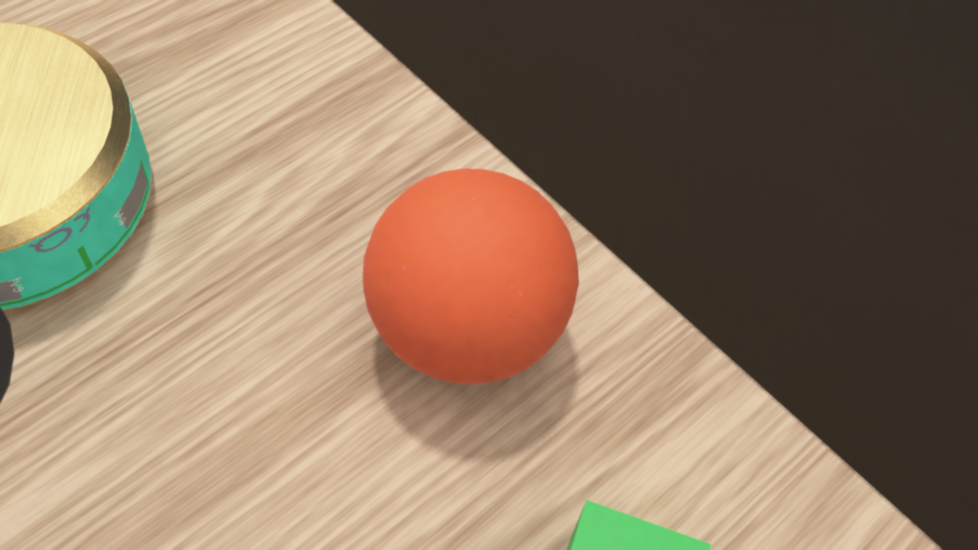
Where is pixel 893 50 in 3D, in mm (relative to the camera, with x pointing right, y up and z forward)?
(138, 77, 341)

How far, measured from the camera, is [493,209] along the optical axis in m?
0.24

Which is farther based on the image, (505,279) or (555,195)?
(555,195)

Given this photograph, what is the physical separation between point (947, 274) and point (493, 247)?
8.76 inches

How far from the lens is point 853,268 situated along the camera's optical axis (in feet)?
1.36

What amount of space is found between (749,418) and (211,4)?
0.23 m

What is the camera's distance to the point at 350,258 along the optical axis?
0.30 m

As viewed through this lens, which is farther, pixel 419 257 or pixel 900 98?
pixel 900 98

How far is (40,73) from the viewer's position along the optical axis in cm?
28.4

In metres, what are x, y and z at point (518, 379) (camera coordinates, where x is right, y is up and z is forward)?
(0.008, -0.029, 0.280)

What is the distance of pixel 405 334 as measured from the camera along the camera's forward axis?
0.25 meters

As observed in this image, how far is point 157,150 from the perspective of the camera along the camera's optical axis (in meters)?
0.32

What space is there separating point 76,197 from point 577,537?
0.16 metres

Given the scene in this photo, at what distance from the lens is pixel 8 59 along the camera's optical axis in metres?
0.29

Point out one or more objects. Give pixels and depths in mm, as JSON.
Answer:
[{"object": "ball", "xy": [470, 276], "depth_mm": 236}]

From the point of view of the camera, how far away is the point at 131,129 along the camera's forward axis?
0.28 m

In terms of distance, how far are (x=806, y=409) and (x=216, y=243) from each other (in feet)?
1.05

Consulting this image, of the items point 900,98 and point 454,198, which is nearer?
point 454,198
